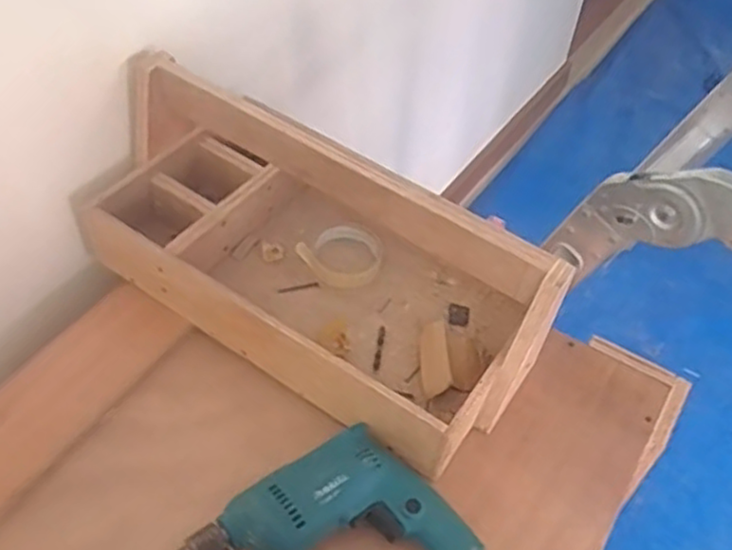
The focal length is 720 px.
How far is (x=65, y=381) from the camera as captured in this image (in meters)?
0.75

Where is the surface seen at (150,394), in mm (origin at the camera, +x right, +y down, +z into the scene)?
(-223, 123, 747)

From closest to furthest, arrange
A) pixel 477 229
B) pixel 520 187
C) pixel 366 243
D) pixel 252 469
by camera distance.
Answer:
pixel 477 229 → pixel 252 469 → pixel 366 243 → pixel 520 187

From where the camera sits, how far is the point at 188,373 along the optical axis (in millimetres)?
764

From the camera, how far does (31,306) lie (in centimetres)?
85.4

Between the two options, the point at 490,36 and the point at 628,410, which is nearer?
the point at 628,410

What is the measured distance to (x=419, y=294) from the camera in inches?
33.36

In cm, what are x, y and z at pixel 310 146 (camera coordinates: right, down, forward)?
(-5.3, -12.4, 69.4)

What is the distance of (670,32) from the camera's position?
95.82 inches

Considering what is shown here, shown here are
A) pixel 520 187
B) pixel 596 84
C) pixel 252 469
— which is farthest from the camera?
pixel 596 84

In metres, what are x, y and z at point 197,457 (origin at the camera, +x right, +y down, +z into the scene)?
(-0.169, 0.183, 0.723)

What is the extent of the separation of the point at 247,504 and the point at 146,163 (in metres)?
0.41

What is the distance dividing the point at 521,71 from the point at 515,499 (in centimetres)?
139.3

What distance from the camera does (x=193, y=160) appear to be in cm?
85.9

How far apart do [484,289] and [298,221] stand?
0.25 metres

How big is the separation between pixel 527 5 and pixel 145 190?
3.837 ft

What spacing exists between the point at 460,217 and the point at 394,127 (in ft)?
2.64

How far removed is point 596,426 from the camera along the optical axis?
76.7cm

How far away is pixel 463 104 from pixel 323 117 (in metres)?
0.57

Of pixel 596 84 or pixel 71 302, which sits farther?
pixel 596 84

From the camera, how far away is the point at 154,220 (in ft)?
2.80

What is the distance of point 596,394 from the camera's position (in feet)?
2.60
